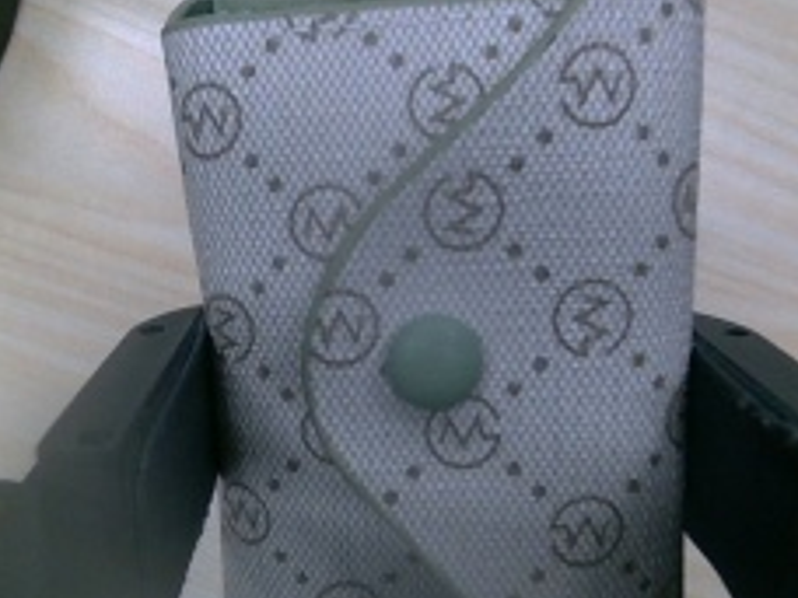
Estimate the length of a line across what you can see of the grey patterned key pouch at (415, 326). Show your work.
Physical span ≈ 5.0 cm
Endpoints: (211, 326), (691, 326)
Span in the image = 691 - 211 = 480 px
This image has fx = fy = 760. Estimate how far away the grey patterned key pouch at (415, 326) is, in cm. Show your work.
Depth = focal length · physical span / span in the image = 760 · 5.0 / 480 = 7.9 cm
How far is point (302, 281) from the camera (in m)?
0.077
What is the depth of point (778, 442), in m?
0.070
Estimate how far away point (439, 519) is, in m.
0.080
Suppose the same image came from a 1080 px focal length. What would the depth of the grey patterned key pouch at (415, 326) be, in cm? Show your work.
Depth = focal length · physical span / span in the image = 1080 · 5.0 / 480 = 11.2 cm
